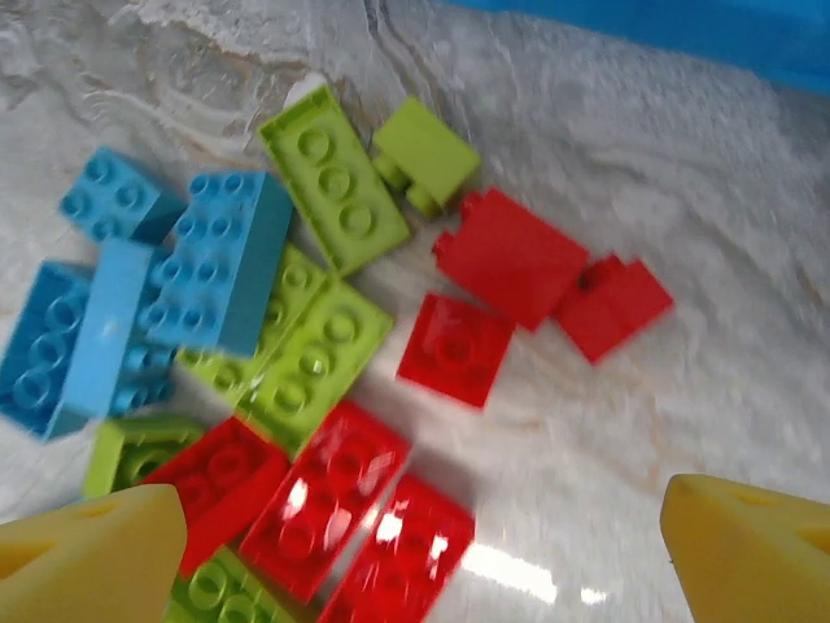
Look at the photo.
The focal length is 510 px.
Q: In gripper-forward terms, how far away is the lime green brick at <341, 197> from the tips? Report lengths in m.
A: roughly 0.116 metres
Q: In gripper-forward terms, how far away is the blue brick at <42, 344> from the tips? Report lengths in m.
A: roughly 0.099 metres
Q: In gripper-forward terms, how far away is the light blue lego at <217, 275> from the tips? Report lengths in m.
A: roughly 0.083 metres
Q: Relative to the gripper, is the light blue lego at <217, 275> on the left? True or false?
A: true
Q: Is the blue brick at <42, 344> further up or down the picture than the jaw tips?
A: up
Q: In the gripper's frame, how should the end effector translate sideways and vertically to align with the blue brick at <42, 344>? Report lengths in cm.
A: left: 14.4 centimetres, then down: 2.1 centimetres
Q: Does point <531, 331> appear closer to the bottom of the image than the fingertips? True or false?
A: false
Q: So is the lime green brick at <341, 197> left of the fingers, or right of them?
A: left
